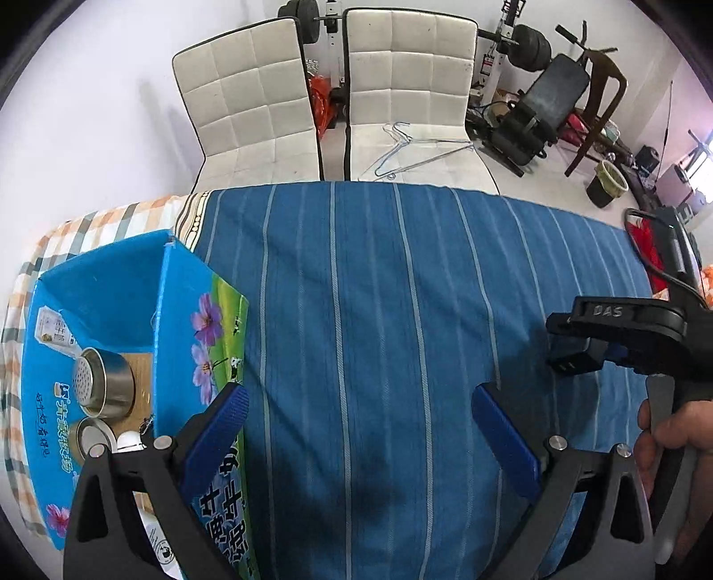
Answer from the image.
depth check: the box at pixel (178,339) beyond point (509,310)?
No
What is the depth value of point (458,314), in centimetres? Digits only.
22.6
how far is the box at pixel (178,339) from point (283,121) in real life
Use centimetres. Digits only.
83.7
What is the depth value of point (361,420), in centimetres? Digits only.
20.2
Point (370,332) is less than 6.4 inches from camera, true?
No
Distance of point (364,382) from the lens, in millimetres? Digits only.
211
